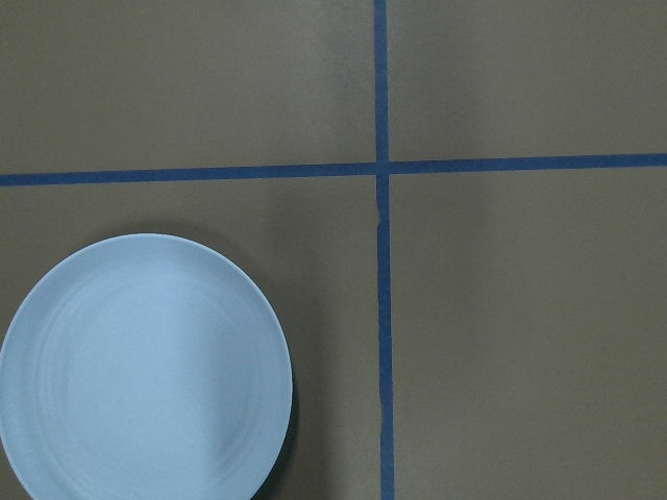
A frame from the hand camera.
Prompt: Can you tell how far the spot at x=207, y=28 is from the camera?
Response: I'd estimate 41.1 centimetres.

Prompt: The spot at x=632, y=393 is how far from the camera?
Response: 35.9 centimetres or so.

Prompt: From the camera, how far is the spot at x=371, y=449?
Response: 37.0 centimetres or so.

Prompt: Tell me the distance from the camera to the spot at x=138, y=214.
Response: Close to 40.2 centimetres.

